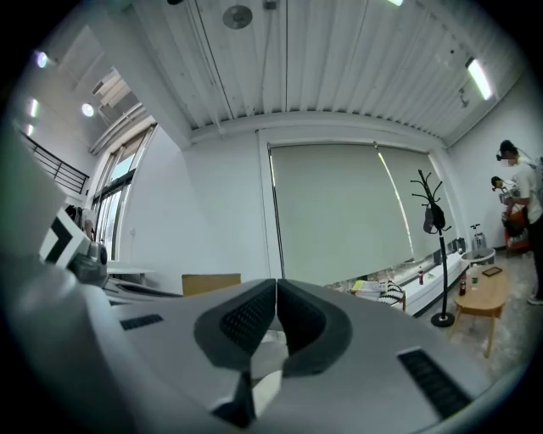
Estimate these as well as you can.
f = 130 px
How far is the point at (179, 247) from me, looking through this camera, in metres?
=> About 1.164 metres from the camera.
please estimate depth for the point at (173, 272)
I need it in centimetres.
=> Around 109.6 centimetres.
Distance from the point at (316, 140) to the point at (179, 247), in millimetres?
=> Looks like 2138 millimetres.
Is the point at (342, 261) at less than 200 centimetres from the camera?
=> Yes
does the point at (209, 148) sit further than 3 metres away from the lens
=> No
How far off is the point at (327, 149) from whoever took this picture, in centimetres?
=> I'd estimate 158.5 centimetres.
